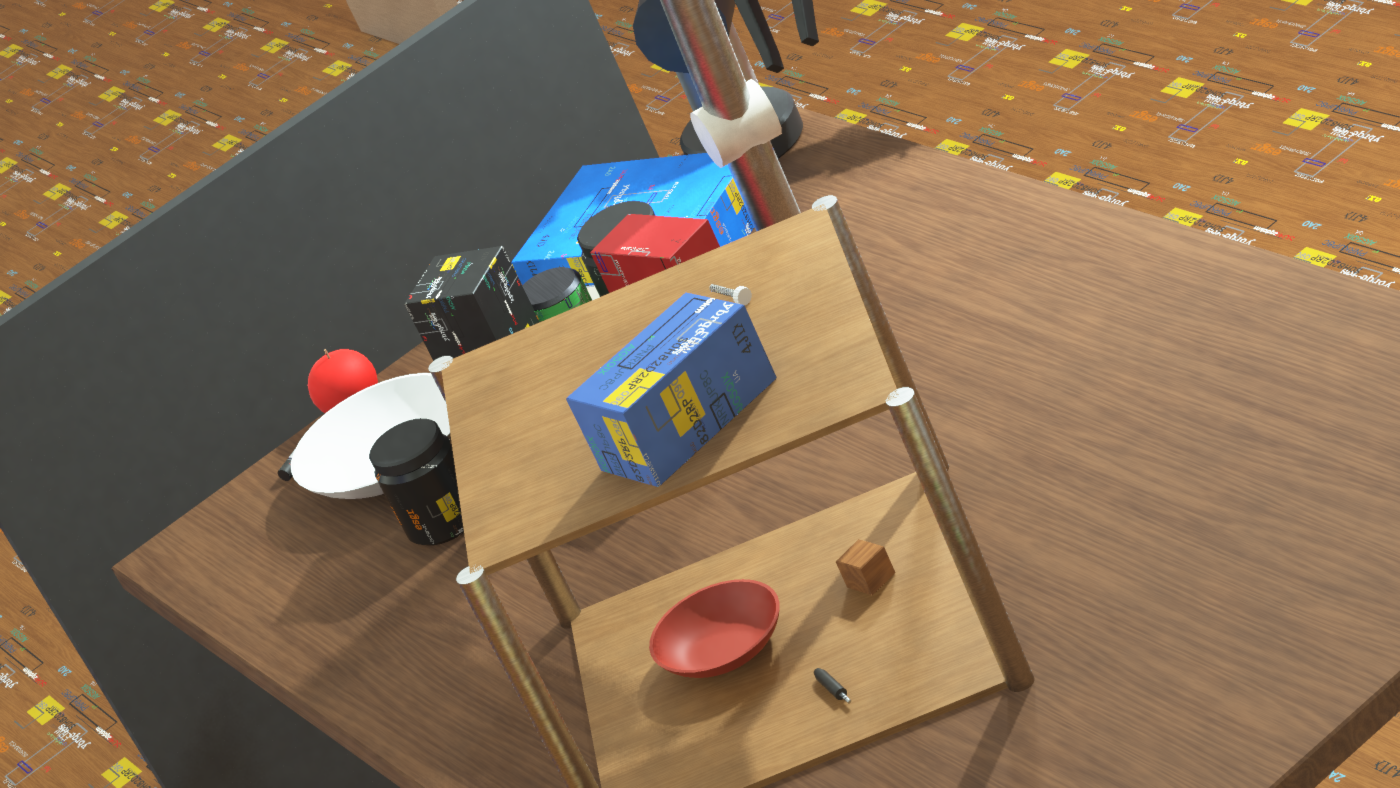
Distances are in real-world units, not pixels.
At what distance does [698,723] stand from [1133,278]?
1.991 ft

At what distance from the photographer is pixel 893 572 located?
2580 mm

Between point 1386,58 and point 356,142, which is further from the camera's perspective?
point 1386,58

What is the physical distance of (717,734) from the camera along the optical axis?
2.498m

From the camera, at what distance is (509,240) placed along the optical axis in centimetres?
363.7

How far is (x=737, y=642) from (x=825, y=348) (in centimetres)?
32.0

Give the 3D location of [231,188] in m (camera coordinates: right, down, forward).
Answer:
(-0.503, -0.220, 3.422)

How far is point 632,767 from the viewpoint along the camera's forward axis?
2504 millimetres

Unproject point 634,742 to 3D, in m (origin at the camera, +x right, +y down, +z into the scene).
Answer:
(-0.052, 0.276, 2.530)

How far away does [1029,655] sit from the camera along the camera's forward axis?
2.441 metres

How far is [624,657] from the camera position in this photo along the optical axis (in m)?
2.630

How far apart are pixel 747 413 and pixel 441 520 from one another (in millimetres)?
607

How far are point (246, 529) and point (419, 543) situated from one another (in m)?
0.236

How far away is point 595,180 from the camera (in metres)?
3.227

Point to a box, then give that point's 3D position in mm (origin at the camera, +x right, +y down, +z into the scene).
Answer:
(672, 388), at (-20, -4, 2295)

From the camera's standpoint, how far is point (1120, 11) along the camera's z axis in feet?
16.779

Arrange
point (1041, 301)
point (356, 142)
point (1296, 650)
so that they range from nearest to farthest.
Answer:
point (1296, 650)
point (1041, 301)
point (356, 142)

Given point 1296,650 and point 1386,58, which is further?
point 1386,58

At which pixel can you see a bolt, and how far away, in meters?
(736, 294), 2.461 meters
